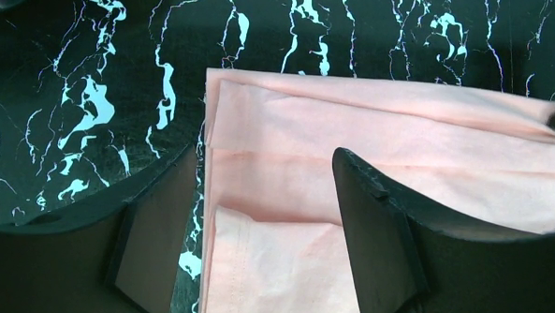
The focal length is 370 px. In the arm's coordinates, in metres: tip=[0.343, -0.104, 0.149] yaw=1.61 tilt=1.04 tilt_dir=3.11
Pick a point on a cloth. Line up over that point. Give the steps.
Cloth: pixel (480, 151)
Where the gripper would land: (243, 165)
Gap right in the image ≈ 0.201 m
Gap up in the image ≈ 0.015 m
Image right, in the arm's axes = (cos(yaw), sin(yaw)) = (cos(1.61), sin(1.61)) = (-0.039, 0.999)
Image up, in the arm's axes = (-sin(yaw), cos(yaw)) = (-0.999, -0.039)
Move = gap right × image right + gap up × image up = 0.201 × (-0.039, 0.999) + 0.015 × (-0.999, -0.039) = (-0.023, 0.200) m
Target = tip + move = (0.343, -0.104) + (-0.023, 0.200) = (0.320, 0.096) m
Distance to move = √((-0.023)² + 0.200²) = 0.201 m
Lined up before the move (within 0.02 m)? 0.201 ≥ 0.02, so no
